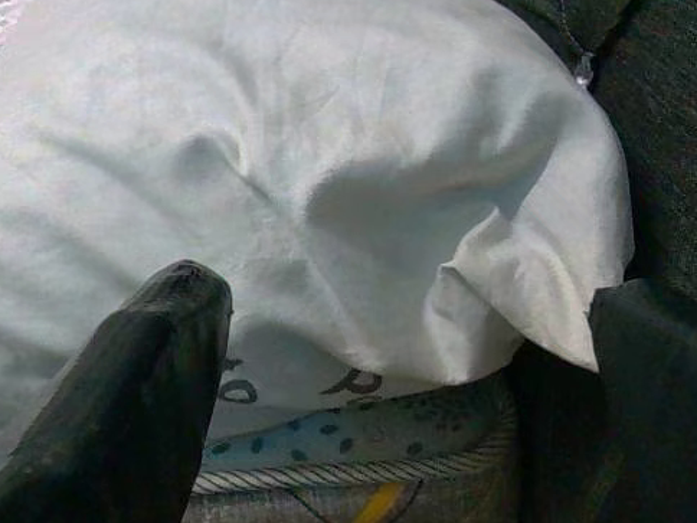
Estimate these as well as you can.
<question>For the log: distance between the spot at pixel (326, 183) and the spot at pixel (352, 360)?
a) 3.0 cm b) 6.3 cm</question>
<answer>b</answer>
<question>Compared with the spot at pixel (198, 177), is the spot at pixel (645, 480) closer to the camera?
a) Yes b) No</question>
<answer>a</answer>
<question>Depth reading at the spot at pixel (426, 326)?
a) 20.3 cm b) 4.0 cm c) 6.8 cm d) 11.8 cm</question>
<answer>a</answer>
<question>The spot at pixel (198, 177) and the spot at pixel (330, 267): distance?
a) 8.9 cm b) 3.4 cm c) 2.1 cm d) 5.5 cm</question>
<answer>d</answer>
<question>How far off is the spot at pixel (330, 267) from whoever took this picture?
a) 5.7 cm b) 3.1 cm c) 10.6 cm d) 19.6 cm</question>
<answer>d</answer>
